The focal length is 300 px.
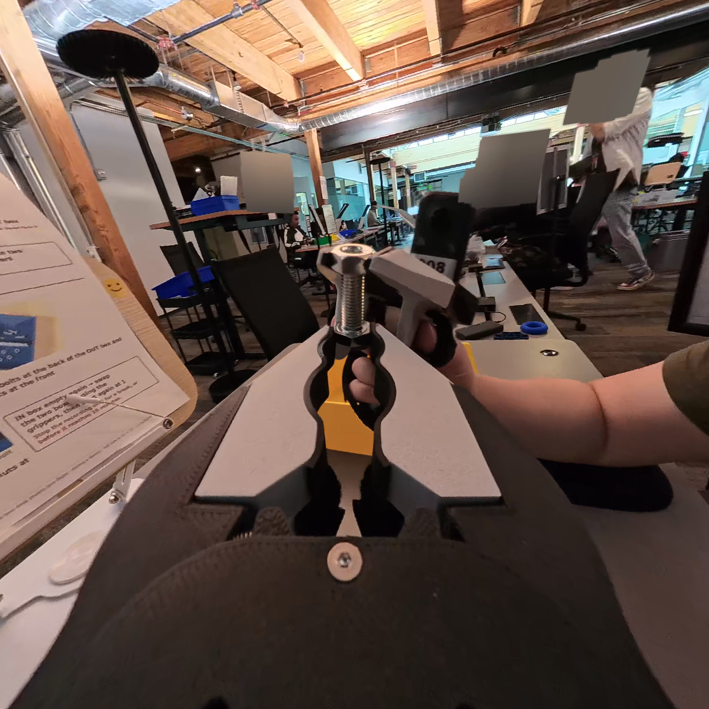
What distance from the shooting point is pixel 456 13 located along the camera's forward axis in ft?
13.834

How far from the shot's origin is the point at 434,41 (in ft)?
13.477

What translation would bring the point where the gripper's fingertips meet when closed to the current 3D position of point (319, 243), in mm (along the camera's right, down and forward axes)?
(-494, -1553, 4062)

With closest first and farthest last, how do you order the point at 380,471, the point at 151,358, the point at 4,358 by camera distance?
1. the point at 380,471
2. the point at 4,358
3. the point at 151,358

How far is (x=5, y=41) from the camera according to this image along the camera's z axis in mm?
1870

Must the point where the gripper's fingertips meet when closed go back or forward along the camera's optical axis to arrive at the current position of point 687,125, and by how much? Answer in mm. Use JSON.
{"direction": "forward", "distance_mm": 4524}

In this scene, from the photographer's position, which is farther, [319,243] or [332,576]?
[319,243]

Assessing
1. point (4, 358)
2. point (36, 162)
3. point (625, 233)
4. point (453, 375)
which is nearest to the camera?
point (453, 375)

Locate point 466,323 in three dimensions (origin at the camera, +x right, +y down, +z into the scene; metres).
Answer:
(0.072, -0.020, 0.191)

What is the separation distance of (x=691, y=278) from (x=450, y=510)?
86.4 centimetres

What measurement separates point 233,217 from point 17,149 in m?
3.035

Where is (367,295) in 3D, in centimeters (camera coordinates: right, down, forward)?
(0.8, -3.6, 18.4)

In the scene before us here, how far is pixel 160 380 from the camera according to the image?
1.226 ft

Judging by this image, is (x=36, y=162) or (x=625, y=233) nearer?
(x=625, y=233)

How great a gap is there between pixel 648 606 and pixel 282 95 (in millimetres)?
6625

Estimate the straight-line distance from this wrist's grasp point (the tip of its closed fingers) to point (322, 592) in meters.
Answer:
0.118

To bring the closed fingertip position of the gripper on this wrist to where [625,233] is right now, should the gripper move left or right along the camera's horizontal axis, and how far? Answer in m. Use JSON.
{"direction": "right", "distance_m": 2.429}

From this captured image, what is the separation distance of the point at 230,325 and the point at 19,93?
198.0 cm

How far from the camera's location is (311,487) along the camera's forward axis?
7.4 cm

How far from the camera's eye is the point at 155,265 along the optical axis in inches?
185.86

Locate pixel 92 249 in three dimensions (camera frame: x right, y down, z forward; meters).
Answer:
(-2.047, -0.821, 2.324)

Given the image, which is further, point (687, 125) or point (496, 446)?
point (687, 125)

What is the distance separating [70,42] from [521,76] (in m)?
6.190

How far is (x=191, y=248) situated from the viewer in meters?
3.266

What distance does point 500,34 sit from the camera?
4187mm

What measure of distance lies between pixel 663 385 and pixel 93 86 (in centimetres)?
434.7

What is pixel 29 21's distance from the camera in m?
2.182
